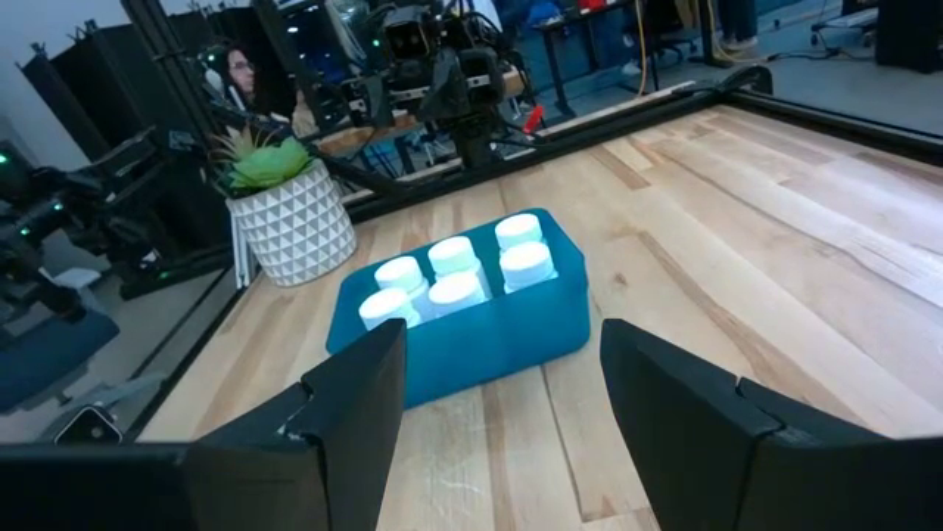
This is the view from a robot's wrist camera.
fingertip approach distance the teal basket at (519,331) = 18.0 centimeters
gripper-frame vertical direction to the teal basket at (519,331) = down
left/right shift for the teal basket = 2.1 centimeters right
